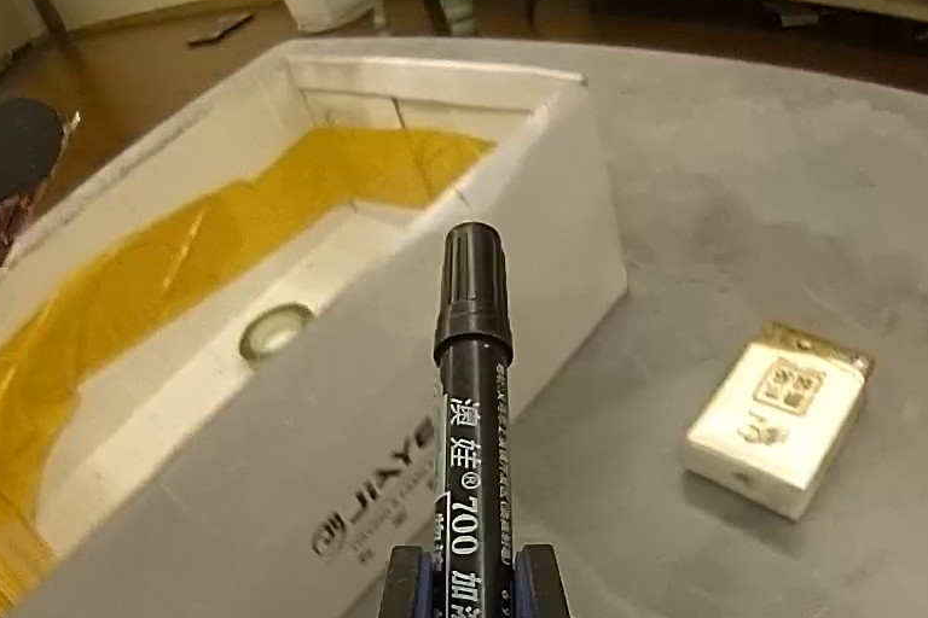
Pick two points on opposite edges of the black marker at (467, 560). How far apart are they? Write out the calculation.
Real span: about 1.2 cm
Endpoints: (438, 560), (511, 560)
Span in the image = 511 - 438 = 73 px
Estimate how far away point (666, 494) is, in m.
0.287
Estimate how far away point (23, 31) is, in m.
4.587
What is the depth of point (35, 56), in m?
4.566
